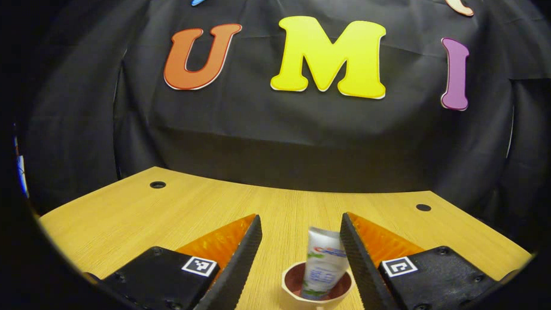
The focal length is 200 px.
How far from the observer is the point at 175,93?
57.1cm

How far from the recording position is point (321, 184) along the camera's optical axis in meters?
0.572

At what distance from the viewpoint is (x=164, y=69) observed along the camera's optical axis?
22.04 inches

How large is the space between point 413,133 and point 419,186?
216 mm

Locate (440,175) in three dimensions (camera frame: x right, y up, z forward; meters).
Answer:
(0.561, -0.098, 0.480)

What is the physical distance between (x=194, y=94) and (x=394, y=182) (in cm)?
73.3

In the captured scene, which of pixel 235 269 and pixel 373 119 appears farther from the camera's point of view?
pixel 373 119

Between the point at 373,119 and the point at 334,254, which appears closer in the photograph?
the point at 334,254

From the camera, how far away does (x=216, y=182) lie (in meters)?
0.586

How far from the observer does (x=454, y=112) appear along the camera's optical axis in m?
0.412

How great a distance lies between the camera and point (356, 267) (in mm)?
84

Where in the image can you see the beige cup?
(316, 300)

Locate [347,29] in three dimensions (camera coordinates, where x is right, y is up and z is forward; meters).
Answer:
(0.203, 0.432, 0.429)

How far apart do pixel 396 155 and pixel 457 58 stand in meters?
0.488

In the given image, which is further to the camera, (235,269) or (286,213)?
(286,213)

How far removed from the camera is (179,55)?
0.541m

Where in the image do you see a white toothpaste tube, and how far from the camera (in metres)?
(322,267), 0.130 metres

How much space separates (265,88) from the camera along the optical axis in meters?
0.524

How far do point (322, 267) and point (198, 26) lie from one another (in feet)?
2.652
